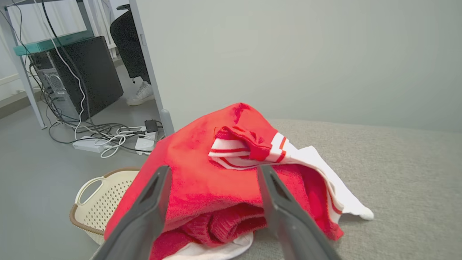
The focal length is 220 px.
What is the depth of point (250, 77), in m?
0.655
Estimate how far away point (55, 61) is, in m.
1.090
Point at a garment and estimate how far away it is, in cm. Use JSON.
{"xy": [213, 152], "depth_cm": 19.8}
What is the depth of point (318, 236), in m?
0.067
